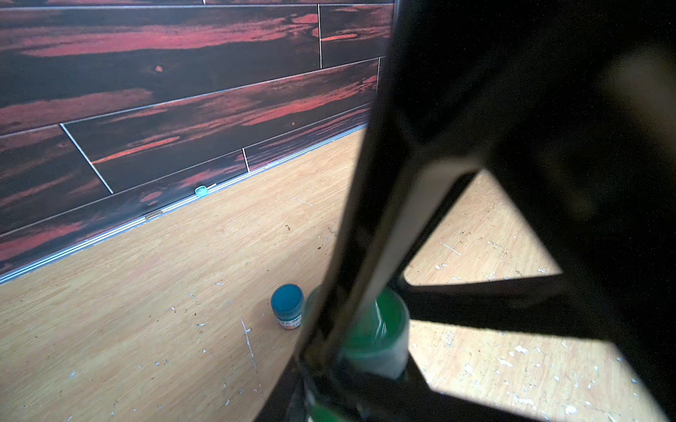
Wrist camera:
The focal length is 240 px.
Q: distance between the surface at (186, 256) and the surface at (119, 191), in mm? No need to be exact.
~168 millimeters
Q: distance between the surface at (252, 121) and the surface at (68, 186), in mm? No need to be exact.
~282 millimeters
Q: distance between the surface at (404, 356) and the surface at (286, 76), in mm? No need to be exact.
~529 millimeters
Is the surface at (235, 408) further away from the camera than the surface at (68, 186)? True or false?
False.
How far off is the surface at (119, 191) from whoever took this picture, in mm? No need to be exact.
It's about 373 millimeters away.
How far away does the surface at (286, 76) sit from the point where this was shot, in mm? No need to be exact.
483 millimeters from the camera.
